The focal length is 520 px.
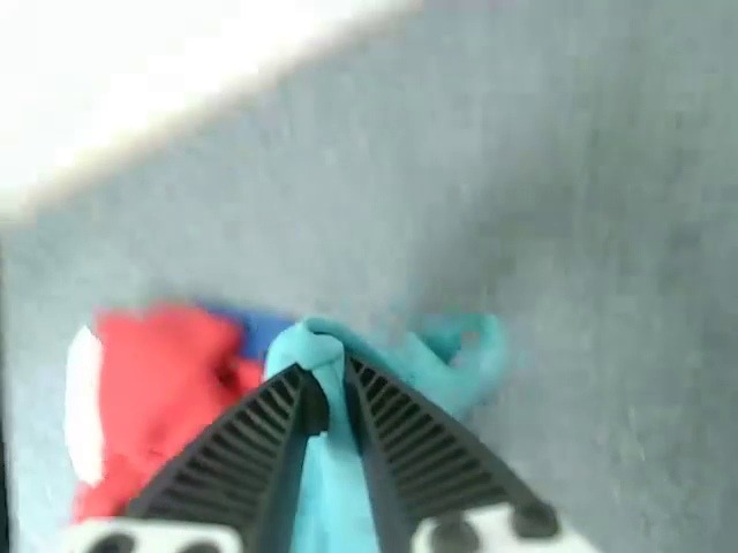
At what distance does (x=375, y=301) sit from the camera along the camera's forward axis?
34.9 centimetres

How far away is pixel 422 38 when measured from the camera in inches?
14.42

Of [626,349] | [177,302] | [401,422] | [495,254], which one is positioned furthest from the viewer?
[177,302]

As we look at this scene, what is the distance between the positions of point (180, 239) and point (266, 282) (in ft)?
0.302

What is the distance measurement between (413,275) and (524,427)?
11.4 cm

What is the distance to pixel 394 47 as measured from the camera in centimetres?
37.3

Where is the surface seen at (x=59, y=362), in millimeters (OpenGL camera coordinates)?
(-262, -72, -446)

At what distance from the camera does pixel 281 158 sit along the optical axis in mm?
396

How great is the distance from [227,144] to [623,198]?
29.1 centimetres

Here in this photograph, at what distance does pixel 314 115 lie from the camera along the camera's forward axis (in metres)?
0.391

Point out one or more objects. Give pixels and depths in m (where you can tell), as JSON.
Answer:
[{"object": "teal shirt", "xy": [450, 351]}, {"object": "red shirt", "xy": [163, 381], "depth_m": 0.338}]

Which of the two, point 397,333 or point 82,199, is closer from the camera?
point 397,333

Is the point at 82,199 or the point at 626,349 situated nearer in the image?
the point at 626,349

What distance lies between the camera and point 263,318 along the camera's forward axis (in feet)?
1.237

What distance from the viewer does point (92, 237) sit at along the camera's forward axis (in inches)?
18.01

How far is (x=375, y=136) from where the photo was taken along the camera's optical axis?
369 mm

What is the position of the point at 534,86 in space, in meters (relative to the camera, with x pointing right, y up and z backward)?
(0.107, 0.121, -0.332)

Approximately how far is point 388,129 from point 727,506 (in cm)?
29.5
